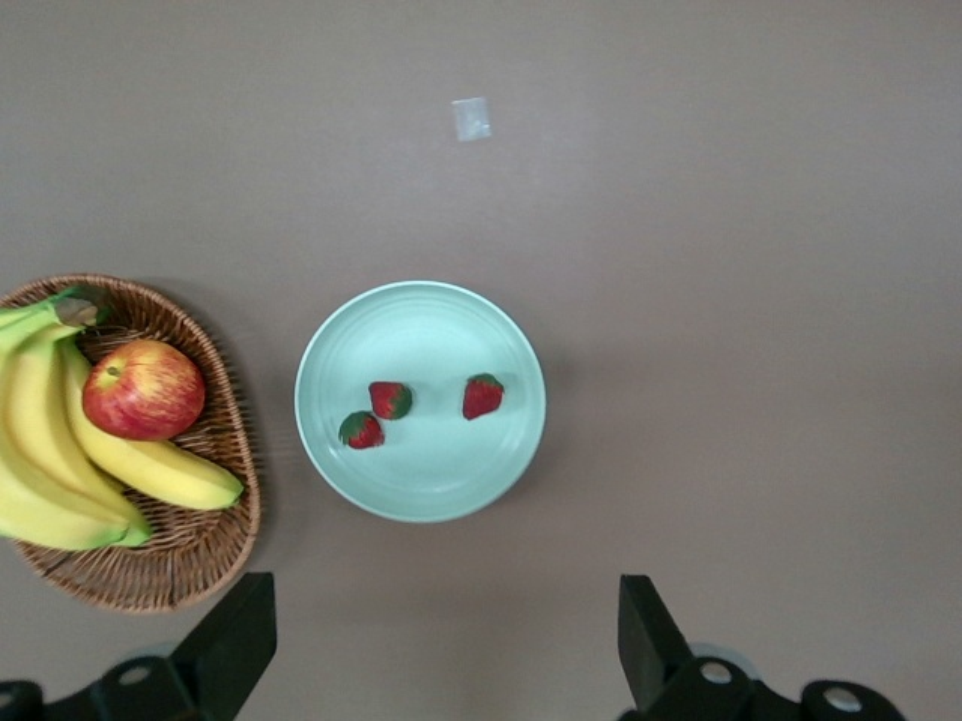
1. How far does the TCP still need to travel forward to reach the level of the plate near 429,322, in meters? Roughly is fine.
0.31 m
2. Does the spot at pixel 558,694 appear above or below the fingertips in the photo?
below
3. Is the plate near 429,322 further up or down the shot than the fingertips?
up
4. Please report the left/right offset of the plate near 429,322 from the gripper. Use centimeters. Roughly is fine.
left by 4 cm
